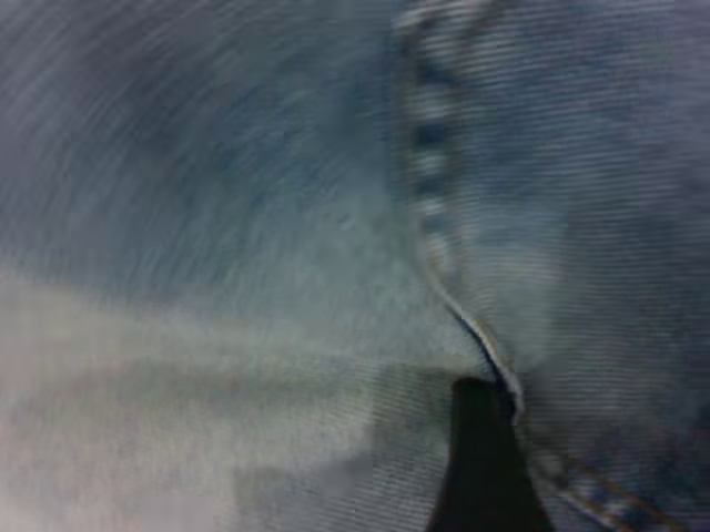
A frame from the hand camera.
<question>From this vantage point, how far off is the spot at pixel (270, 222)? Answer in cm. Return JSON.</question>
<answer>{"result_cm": 12.7}</answer>
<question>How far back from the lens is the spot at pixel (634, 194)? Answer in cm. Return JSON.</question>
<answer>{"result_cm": 11.4}</answer>
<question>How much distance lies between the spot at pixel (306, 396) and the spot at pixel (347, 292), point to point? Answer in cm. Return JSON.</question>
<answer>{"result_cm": 2.1}</answer>
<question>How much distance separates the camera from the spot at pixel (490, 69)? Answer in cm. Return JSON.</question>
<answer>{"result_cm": 11.7}</answer>
